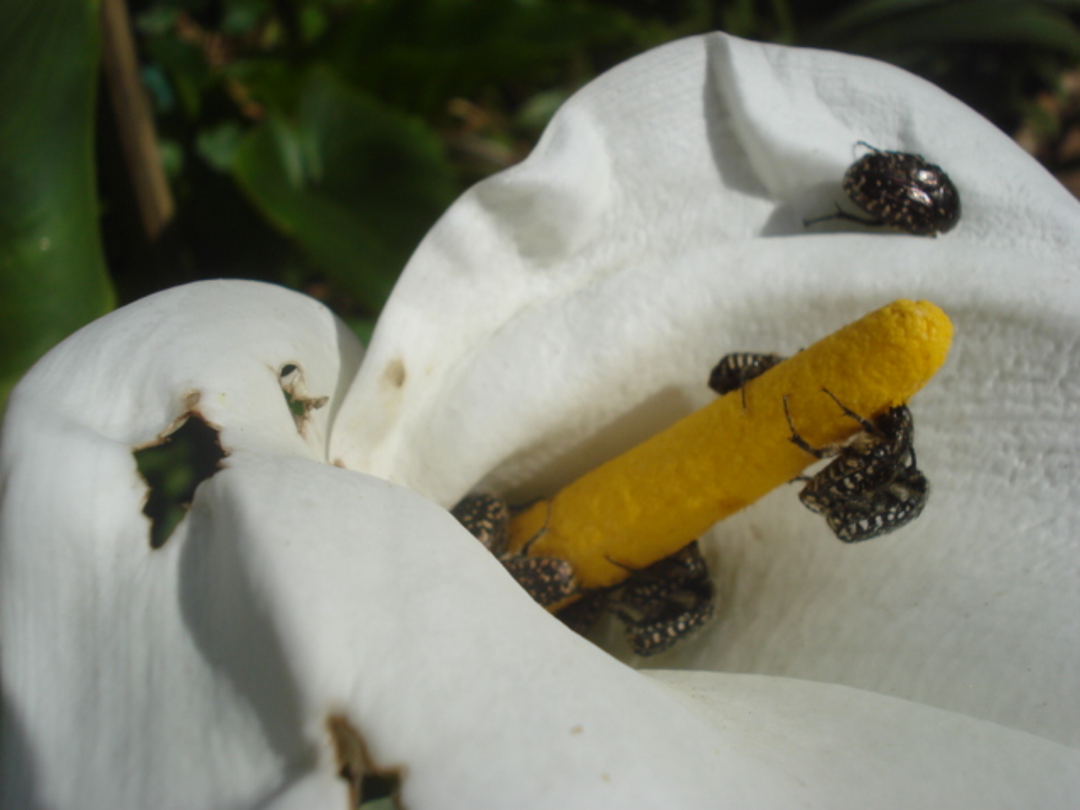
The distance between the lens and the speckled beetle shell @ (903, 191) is 106 millimetres.
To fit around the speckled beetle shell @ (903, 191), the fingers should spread 7 millimetres.
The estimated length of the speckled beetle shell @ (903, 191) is 11 millimetres.
